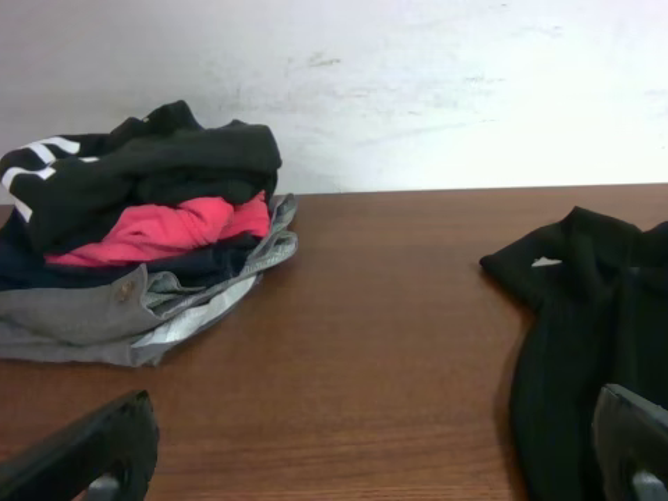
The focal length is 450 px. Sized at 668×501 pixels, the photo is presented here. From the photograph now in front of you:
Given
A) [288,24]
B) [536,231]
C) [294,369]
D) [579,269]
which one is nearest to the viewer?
[294,369]

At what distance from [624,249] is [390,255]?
0.231m

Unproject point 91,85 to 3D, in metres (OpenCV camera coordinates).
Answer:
(-0.295, -0.202, 0.580)

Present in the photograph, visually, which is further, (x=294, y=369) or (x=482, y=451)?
(x=294, y=369)

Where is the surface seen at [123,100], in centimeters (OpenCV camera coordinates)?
(-26.0, -18.6, 58.7)

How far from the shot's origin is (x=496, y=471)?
256 mm

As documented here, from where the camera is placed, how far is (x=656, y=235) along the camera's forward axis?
0.418 metres

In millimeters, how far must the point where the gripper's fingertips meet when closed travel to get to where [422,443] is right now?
207

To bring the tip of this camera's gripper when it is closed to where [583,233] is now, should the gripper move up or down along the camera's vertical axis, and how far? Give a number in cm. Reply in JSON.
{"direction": "up", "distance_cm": 5.2}

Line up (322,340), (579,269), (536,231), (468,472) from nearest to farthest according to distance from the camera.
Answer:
(468,472) < (322,340) < (579,269) < (536,231)

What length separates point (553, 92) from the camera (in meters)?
0.540

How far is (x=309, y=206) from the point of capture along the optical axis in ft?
1.942

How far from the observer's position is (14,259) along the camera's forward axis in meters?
0.405

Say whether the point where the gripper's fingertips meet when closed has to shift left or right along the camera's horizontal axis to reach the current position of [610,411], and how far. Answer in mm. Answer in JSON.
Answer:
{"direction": "right", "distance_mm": 46}

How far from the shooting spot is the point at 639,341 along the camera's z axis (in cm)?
32.5

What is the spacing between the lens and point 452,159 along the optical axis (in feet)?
1.942

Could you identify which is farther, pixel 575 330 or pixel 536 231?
pixel 536 231

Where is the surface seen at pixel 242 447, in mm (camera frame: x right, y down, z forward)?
(-56, 123, 289)

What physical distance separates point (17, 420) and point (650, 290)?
1.649 feet

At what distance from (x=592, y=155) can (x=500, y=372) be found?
1.323ft

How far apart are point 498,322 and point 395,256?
13.6cm

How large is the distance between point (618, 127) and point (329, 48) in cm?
38.6

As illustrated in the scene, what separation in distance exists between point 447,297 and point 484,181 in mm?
265

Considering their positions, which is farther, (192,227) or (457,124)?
(457,124)

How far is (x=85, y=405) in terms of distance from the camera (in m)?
0.330

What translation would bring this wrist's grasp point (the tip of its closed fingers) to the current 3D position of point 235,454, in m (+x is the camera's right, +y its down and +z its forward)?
(-0.068, 0.092, 0.190)

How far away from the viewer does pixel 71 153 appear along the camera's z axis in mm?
454
